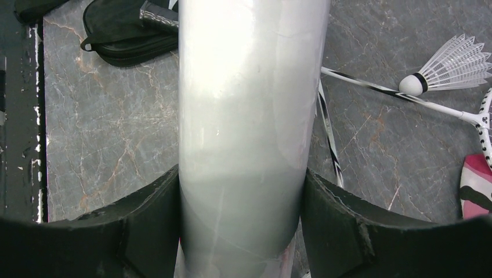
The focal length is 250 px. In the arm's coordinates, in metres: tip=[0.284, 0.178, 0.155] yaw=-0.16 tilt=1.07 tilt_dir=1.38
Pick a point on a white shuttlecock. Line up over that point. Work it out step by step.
White shuttlecock: pixel (456, 68)
Where the gripper would land: (242, 167)
Offset right in the picture ≈ 0.240 m
Offset up in the picture ≈ 0.116 m
Picture right, in the arm's axes = (cos(yaw), sin(yaw)) = (cos(-0.16), sin(-0.16)) = (0.987, -0.159)
Picture up, in the arm's axes = (-sin(yaw), cos(yaw)) = (0.159, 0.987)
Move = offset right × picture right + offset up × picture up = 0.240 × (0.987, -0.159) + 0.116 × (0.159, 0.987) = (0.255, 0.076) m
Goal = tip + move = (0.284, 0.178) + (0.255, 0.076) = (0.539, 0.254) m
Distance to move = √(0.255² + 0.076²) = 0.266 m
Lined up already (within 0.02 m)? 0.266 ≥ 0.02, so no
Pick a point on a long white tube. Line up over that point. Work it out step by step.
Long white tube: pixel (252, 40)
Where the gripper would land: (242, 167)
Offset right in the picture ≈ 0.002 m
Offset up in the picture ≈ 0.038 m
Picture right, in the arm's axes = (cos(yaw), sin(yaw)) = (cos(-0.16), sin(-0.16)) = (0.987, -0.159)
Picture up, in the arm's axes = (-sin(yaw), cos(yaw)) = (0.159, 0.987)
Move = offset right × picture right + offset up × picture up = 0.002 × (0.987, -0.159) + 0.038 × (0.159, 0.987) = (0.008, 0.037) m
Goal = tip + move = (0.284, 0.178) + (0.008, 0.037) = (0.292, 0.215) m
Distance to move = √(0.008² + 0.037²) = 0.038 m
Lined up already (within 0.02 m)? 0.038 ≥ 0.02, so no
